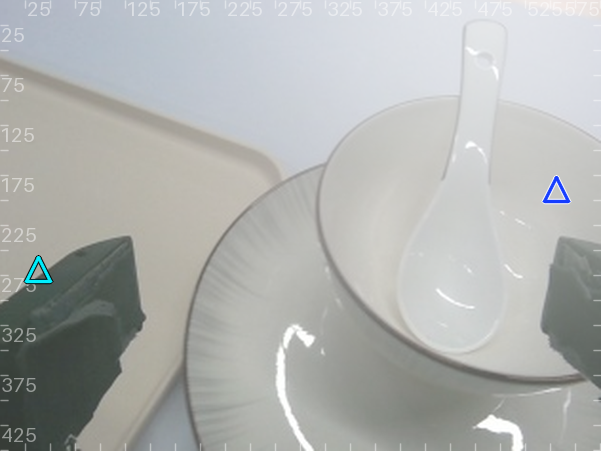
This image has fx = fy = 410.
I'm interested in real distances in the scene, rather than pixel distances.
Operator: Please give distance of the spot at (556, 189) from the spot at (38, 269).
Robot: 24.9 cm.
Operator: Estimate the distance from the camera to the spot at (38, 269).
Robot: 21.7 cm.
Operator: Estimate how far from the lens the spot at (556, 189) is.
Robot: 16.4 cm.
